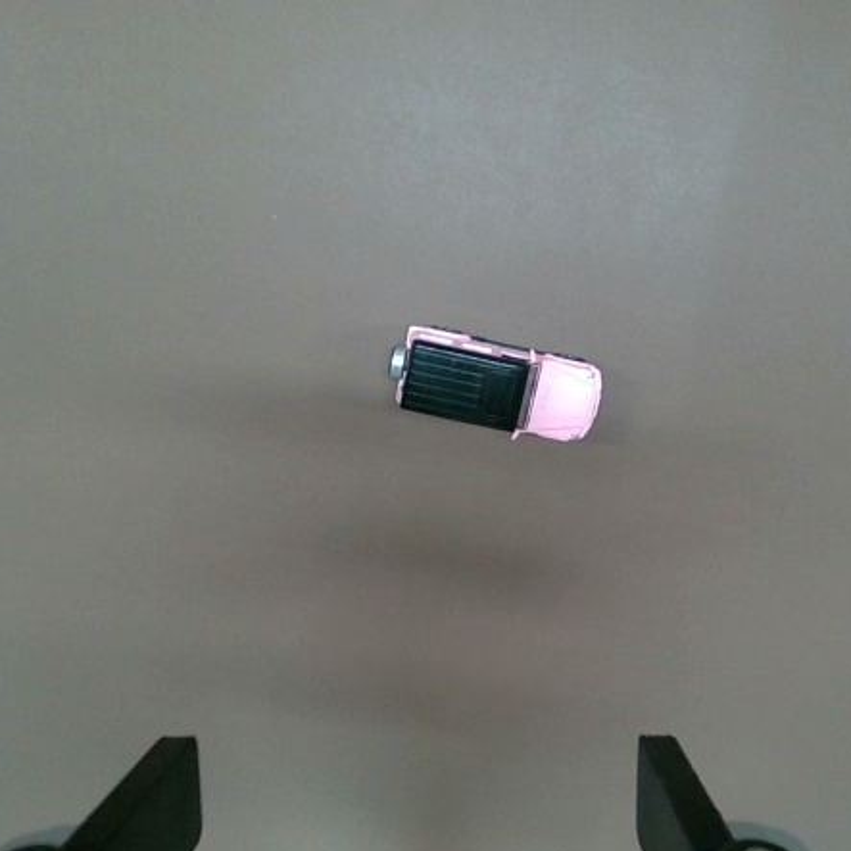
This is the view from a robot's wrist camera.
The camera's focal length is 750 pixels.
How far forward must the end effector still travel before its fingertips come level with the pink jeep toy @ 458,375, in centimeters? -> I'd say 28.0 cm.
